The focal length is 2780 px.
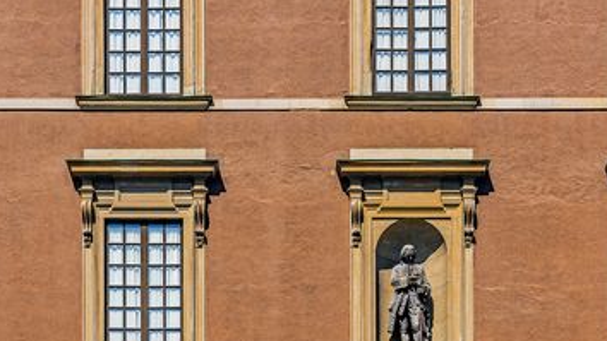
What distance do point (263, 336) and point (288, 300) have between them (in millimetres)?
598

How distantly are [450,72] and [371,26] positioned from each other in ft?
4.09

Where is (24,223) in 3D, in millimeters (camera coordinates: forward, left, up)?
(37602, 3777, -721)

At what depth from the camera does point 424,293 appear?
37.6 m

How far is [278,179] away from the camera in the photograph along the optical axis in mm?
37657

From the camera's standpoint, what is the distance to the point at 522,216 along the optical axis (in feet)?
123

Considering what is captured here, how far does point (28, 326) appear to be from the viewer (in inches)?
1476

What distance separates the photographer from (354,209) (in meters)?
37.5

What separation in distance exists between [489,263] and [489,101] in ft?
7.16

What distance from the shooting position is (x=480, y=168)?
37336mm

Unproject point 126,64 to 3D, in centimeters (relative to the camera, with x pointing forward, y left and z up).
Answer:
(3784, 242, 145)

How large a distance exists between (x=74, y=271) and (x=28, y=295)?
71cm

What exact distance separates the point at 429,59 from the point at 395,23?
68 centimetres

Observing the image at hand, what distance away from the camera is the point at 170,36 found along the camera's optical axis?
3788 cm

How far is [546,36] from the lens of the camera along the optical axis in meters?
37.8

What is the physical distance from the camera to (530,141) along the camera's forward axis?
37.6 metres

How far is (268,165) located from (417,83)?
2.32 metres

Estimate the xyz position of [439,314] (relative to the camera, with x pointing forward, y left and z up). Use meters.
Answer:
(37.72, -1.85, -1.96)
